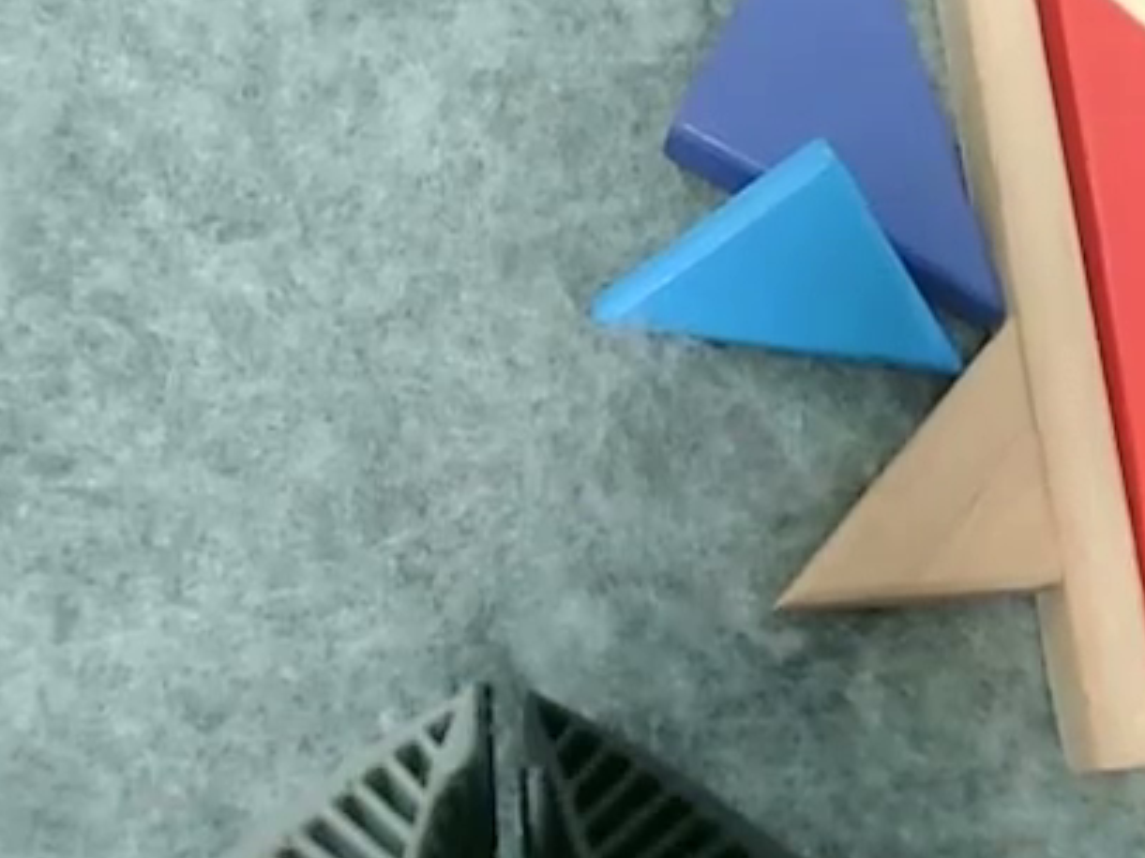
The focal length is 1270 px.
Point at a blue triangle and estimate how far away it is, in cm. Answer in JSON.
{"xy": [789, 271], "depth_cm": 15.4}
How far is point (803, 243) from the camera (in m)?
0.153
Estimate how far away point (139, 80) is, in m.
0.157
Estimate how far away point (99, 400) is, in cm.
14.9
